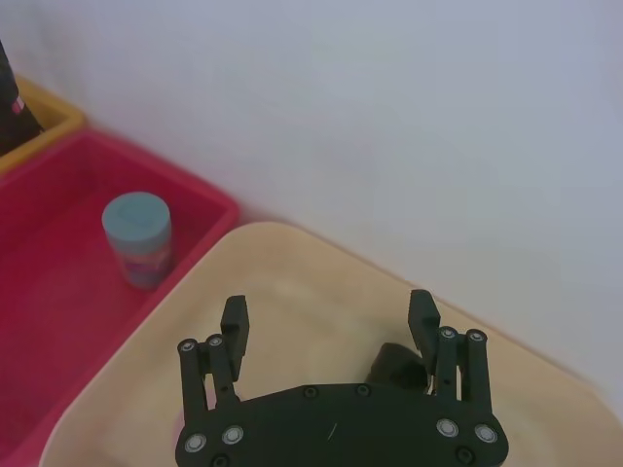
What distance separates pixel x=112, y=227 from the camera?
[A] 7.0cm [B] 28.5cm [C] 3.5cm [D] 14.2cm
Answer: B
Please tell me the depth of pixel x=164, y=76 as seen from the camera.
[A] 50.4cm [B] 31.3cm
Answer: B
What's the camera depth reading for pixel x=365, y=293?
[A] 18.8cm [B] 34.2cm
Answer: B
